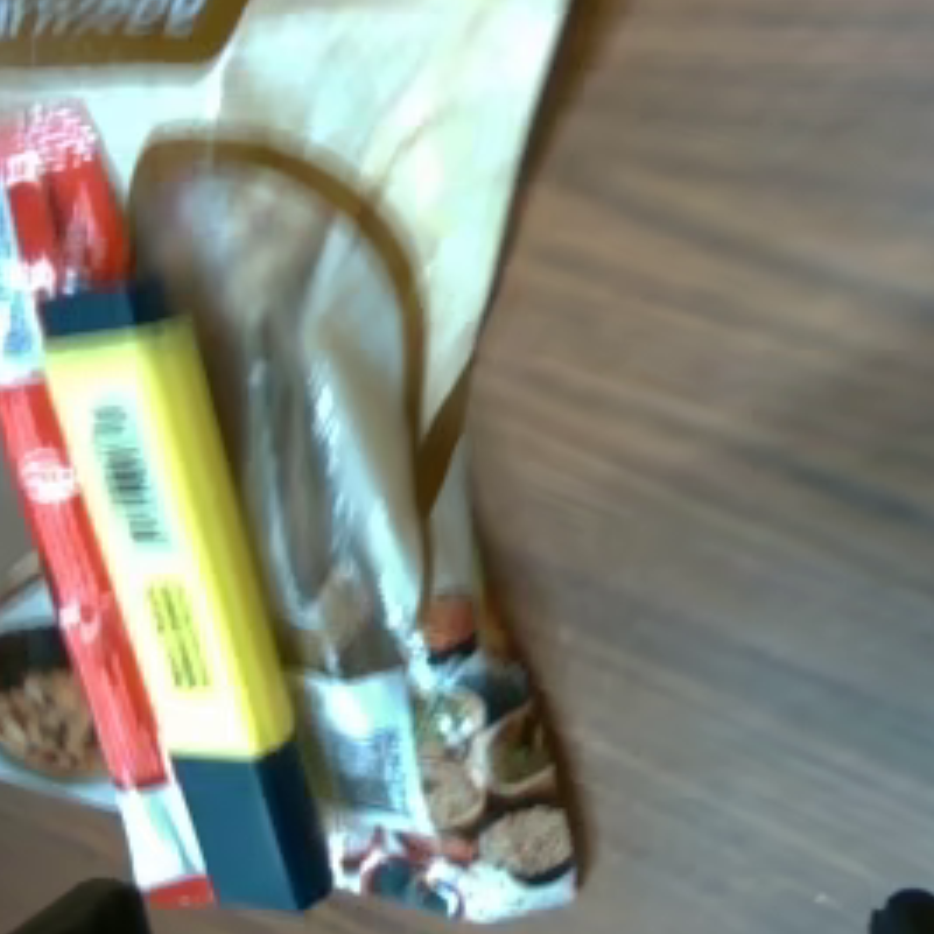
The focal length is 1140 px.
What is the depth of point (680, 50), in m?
0.169
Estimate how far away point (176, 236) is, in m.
0.181
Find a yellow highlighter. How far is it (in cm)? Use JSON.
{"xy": [127, 386], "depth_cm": 17.8}
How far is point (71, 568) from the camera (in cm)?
21.0
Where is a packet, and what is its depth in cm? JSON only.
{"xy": [299, 47], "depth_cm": 15.9}
